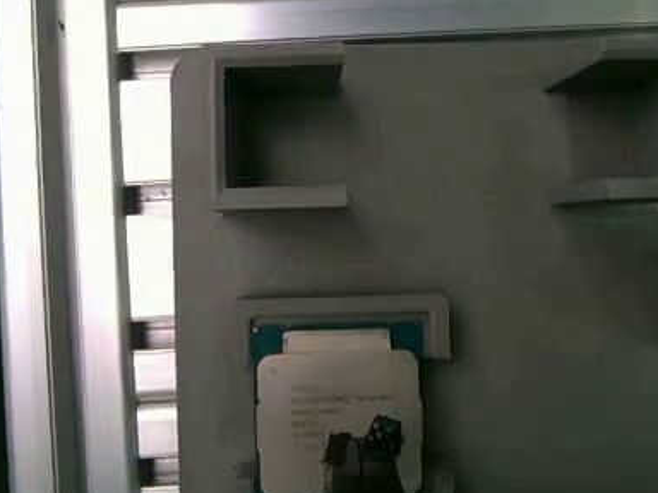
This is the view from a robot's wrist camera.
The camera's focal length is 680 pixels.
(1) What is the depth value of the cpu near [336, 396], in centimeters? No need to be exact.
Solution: 18cm.
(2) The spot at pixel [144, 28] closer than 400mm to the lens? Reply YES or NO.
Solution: YES.
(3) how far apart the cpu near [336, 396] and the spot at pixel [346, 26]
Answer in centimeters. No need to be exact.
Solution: 11cm.
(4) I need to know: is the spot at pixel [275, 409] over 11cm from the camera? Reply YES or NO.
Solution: YES.
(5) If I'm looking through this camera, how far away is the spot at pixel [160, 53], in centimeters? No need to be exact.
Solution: 20cm.
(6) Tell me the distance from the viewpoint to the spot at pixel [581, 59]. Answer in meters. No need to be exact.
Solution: 0.17m.
